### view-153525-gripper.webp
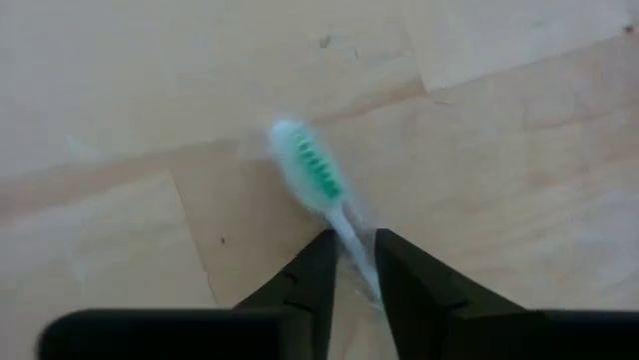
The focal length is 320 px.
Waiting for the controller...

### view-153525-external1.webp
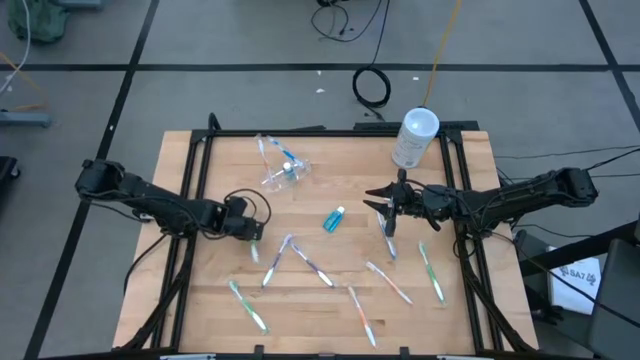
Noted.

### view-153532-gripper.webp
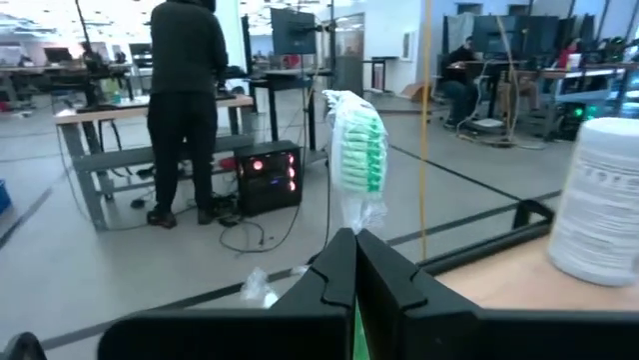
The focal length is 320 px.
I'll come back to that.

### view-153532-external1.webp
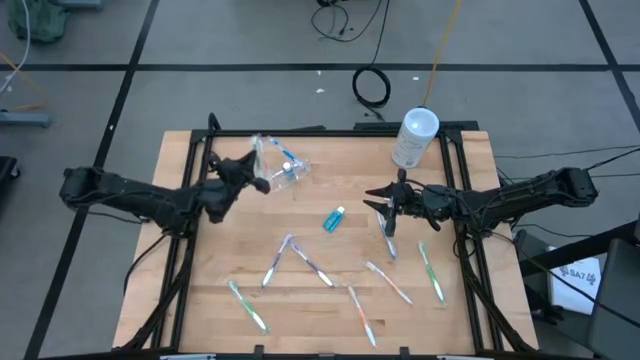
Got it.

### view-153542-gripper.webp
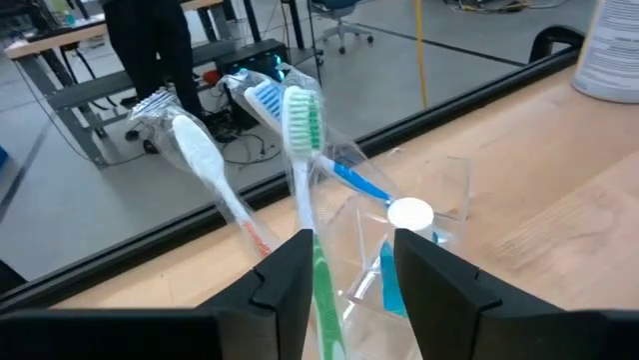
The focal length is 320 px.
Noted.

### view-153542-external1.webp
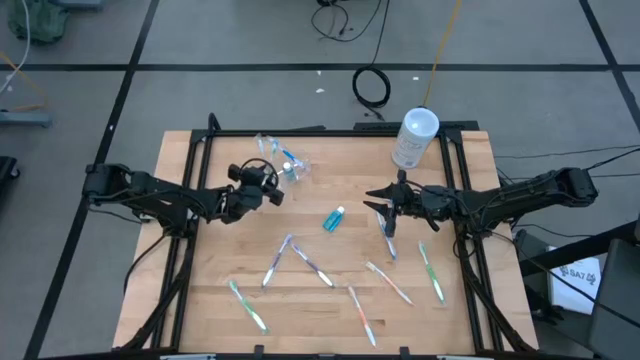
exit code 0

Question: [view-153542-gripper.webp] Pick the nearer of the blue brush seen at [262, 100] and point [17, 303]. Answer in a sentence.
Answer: The nearer to the camera, of the blue brush seen at [262, 100] and point [17, 303], is the blue brush seen at [262, 100].

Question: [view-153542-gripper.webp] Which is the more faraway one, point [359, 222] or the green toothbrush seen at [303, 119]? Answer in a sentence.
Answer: Looking at point [359, 222] and the green toothbrush seen at [303, 119], the one further back is point [359, 222].

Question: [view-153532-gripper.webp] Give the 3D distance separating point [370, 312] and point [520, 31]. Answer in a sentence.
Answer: Going straight from point [370, 312] to point [520, 31] covers 4.926 m.

